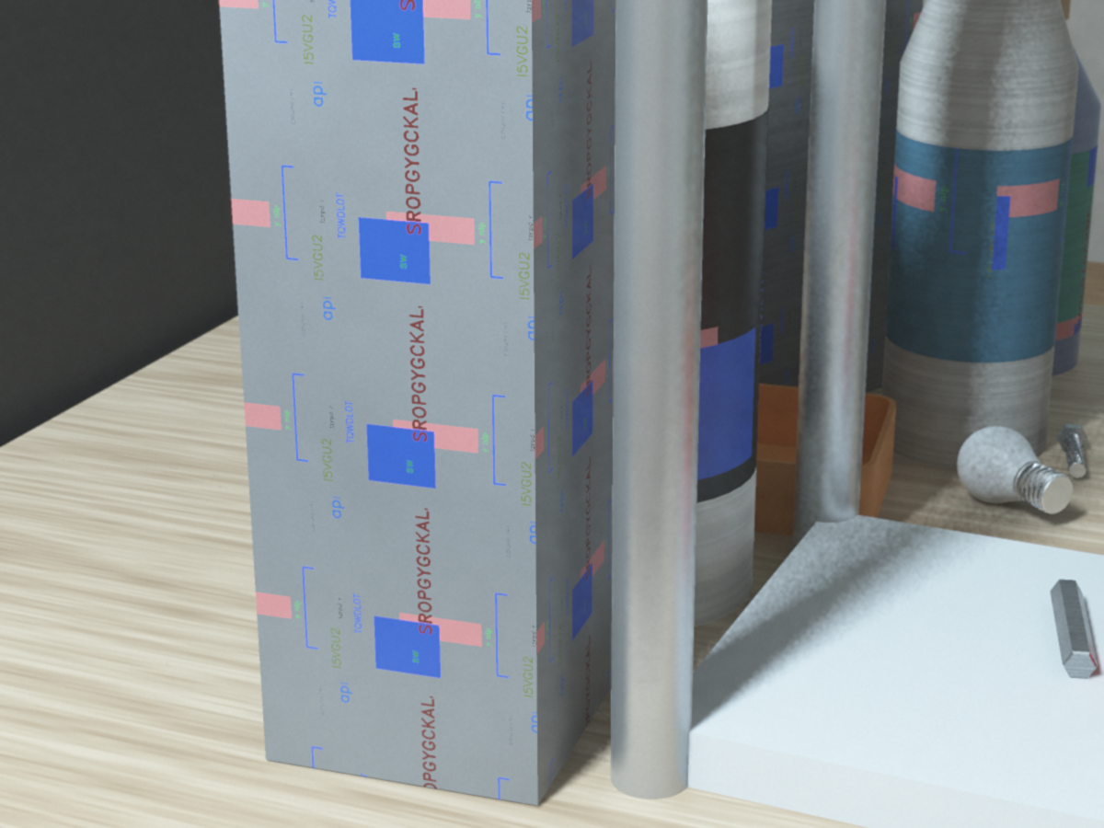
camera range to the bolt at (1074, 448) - 71.8 centimeters
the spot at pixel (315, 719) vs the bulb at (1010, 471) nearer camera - The spot at pixel (315, 719)
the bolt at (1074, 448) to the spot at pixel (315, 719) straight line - 32.0 centimeters
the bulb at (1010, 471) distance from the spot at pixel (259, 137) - 30.9 centimeters
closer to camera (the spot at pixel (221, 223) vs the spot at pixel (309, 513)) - The spot at pixel (309, 513)
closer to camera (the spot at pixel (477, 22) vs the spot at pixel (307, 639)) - The spot at pixel (477, 22)
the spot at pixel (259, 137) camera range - 47.1 centimeters
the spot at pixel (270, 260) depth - 48.2 centimeters
